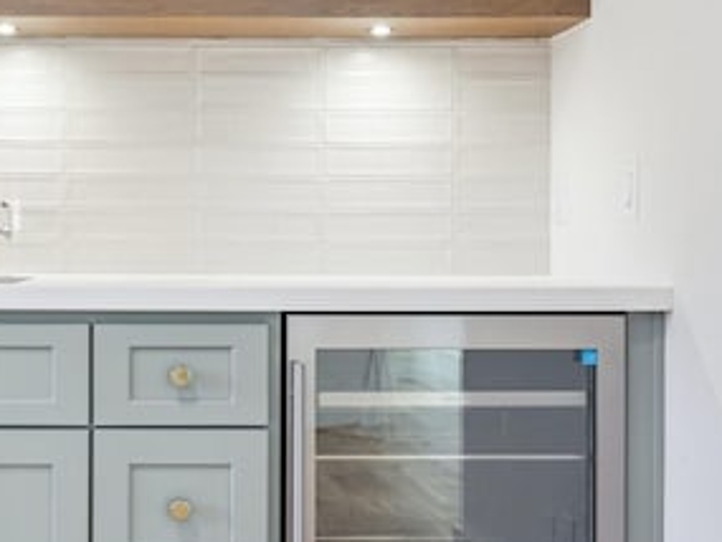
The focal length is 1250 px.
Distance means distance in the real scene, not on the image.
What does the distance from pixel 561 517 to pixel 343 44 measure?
3.77 feet

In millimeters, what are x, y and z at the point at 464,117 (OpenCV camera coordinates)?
(224, -337, 2807)

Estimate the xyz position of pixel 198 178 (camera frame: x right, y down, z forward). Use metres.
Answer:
(-0.36, -0.20, 2.73)

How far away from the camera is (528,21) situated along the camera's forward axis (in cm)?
258

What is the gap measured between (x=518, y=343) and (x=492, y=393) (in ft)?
0.31

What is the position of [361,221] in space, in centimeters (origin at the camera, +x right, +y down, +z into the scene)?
(0, -11, 278)

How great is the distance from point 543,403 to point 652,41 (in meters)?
0.66

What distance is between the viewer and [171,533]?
2.06 metres

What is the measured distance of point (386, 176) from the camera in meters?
2.79

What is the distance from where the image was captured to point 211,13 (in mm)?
2446

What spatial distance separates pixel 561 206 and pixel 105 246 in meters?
0.98

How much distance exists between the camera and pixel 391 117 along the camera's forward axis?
110 inches

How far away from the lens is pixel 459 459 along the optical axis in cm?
215

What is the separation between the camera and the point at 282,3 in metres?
2.47

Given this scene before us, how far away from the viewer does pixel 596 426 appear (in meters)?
2.17

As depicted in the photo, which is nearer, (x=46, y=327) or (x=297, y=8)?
(x=46, y=327)

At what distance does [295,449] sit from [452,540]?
1.04 ft

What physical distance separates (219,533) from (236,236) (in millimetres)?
849

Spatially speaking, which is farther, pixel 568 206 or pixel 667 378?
pixel 568 206

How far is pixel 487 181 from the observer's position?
2814 millimetres

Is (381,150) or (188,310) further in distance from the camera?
(381,150)
